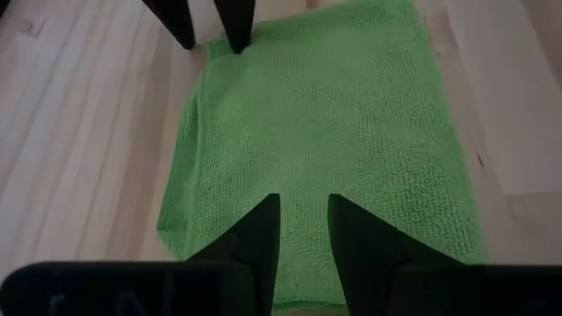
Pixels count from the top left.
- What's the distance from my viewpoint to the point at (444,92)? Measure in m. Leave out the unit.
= 0.172
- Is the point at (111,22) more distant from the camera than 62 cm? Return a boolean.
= False
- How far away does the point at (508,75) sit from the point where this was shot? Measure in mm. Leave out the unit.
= 168
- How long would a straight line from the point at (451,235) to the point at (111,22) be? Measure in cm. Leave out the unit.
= 35.5
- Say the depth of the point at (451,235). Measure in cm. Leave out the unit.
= 13.7
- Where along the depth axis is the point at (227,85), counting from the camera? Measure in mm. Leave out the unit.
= 202
